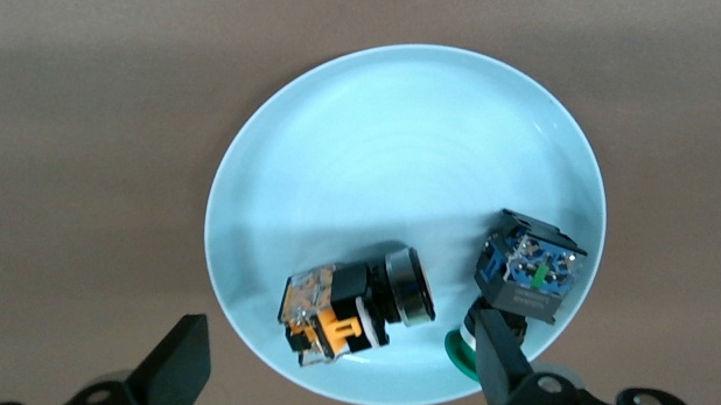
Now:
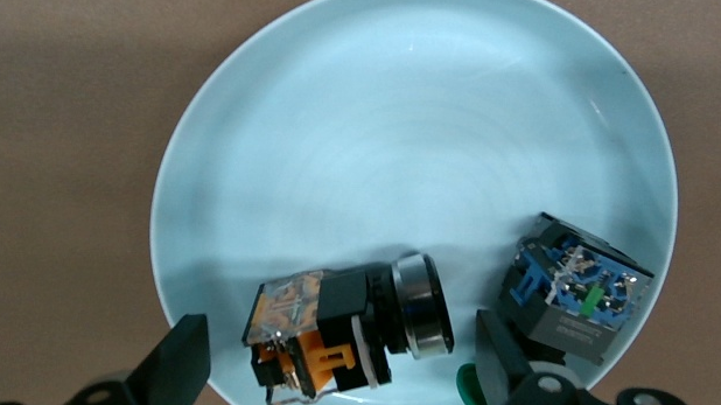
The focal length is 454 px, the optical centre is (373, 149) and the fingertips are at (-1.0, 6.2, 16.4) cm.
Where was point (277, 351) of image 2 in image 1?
[303, 326]
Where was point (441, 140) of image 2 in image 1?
[421, 159]
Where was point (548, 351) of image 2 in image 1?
[511, 317]
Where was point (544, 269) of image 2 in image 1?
[502, 254]
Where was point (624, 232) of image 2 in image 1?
[569, 219]
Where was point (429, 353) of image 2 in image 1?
[417, 321]
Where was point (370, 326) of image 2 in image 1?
[370, 303]
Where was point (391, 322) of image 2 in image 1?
[386, 300]
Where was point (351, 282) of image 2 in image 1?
[355, 272]
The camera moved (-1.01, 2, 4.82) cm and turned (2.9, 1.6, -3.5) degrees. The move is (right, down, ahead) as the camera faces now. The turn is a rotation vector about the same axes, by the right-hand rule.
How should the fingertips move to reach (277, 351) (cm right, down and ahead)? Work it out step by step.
In image 1: (303, 326)
Lens distortion: small
Corrected for the turn = (303, 326) rotated by (-2.9, -1.6, 3.5) degrees = (277, 349)
Parallax in y = 349 - 351 = -2 px, too small to triangulate
Depth by eye ≈ 15.0 cm
Right of the camera = (x - centre x) × depth / focal length = (277 - 373) × 15.0 / 454 = -3.2 cm
Down from the camera = (y - centre y) × depth / focal length = (351 - 149) × 15.0 / 454 = 6.7 cm
Offset = (right, down, depth) - fingertips = (-3.2, 6.7, 15.0) - (-1.0, 6.2, 16.4) = (-2.2, 0.5, -1.4) cm
Between the fingers? maybe
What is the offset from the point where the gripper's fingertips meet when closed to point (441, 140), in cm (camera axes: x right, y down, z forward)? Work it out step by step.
In image 1: (421, 159)
Lens distortion: small
Corrected for the turn = (421, 159) rotated by (-2.9, -1.6, 3.5) degrees = (407, 184)
Parallax in y = 184 - 140 = 44 px
Pixels from centre = 184 - 149 = 35 px
Depth = (focal length × move down - pixels from centre × move ahead) / parallax = (454 × 2 - 35 × 4.82) / 44 = (908 - 168.7) / 44 = 739.3 / 44 = 16.8 cm
Right of the camera = (x - centre x) × depth / focal length = (441 - 373) × 16.8 / 454 = 2.5 cm
Down from the camera = (y - centre y) × depth / focal length = (140 - 149) × 16.8 / 454 = -0.3 cm
Offset = (right, down, depth) - fingertips = (2.5, -0.3, 16.8) - (-1.0, 6.2, 16.4) = (3.5, -6.5, 0.4) cm
Between the fingers? no
